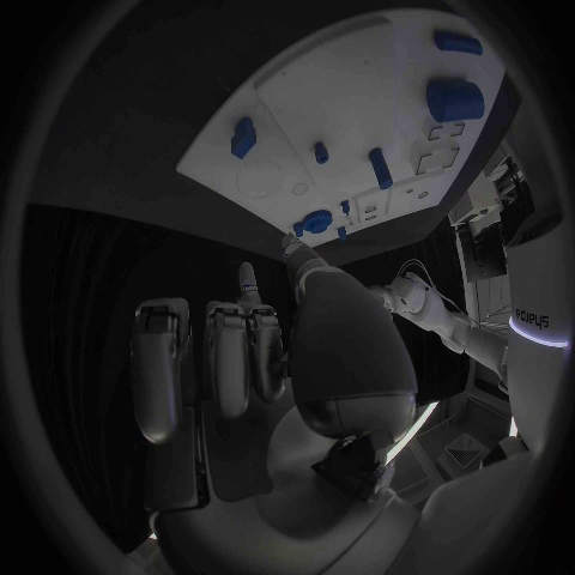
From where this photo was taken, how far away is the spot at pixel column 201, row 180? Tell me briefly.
The spot at pixel column 201, row 180 lies at roughly 16.6 centimetres from the camera.

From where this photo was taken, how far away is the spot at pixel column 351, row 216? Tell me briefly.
The spot at pixel column 351, row 216 lies at roughly 31.8 centimetres from the camera.

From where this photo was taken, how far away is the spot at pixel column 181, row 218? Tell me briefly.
The spot at pixel column 181, row 218 lies at roughly 22.4 centimetres from the camera.

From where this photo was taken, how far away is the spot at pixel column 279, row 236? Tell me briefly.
The spot at pixel column 279, row 236 lies at roughly 36.5 centimetres from the camera.

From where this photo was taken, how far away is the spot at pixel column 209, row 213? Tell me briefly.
The spot at pixel column 209, row 213 lies at roughly 23.8 centimetres from the camera.

